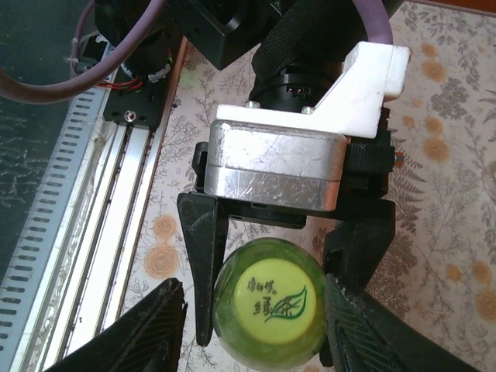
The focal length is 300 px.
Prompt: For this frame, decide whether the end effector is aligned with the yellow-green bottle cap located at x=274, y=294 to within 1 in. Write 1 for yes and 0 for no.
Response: 1

